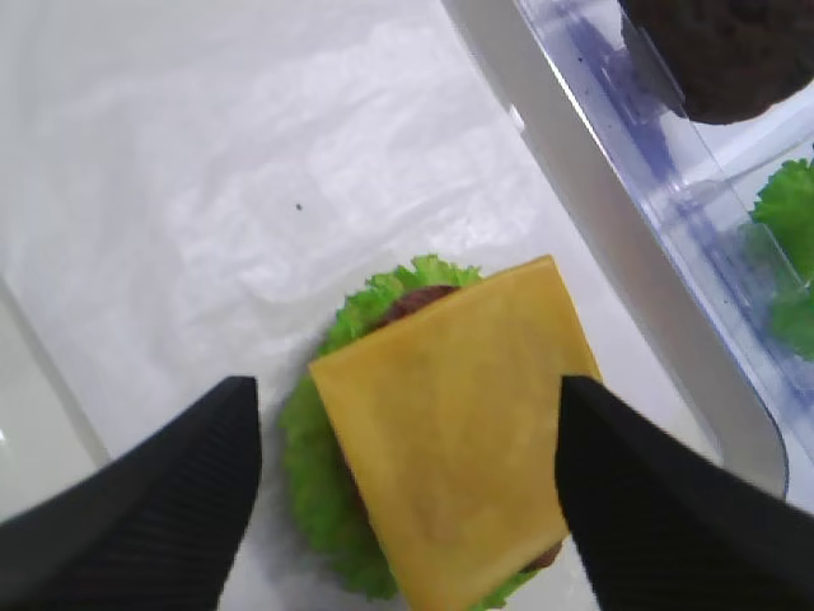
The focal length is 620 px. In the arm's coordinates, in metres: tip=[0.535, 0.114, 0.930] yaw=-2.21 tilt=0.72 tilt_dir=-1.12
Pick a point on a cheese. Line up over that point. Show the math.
Cheese: pixel (441, 401)
Spot straight below the gripper: (328, 427)
Gap right in the picture ≈ 0.035 m
Gap up in the picture ≈ 0.007 m
Picture right, in the arm's axes = (cos(yaw), sin(yaw)) = (cos(-2.21), sin(-2.21)) = (-0.597, -0.803)
Picture up, in the arm's axes = (-sin(yaw), cos(yaw)) = (0.803, -0.597)
Move = gap right × picture right + gap up × picture up = 0.035 × (-0.597, -0.803) + 0.007 × (0.803, -0.597) = (-0.015, -0.032) m
Goal = tip + move = (0.535, 0.114) + (-0.015, -0.032) = (0.520, 0.082) m
Length of the move = √((-0.015)² + (-0.032)²) = 0.035 m
Already lined up (within 0.02 m)? 0.035 ≥ 0.02, so no
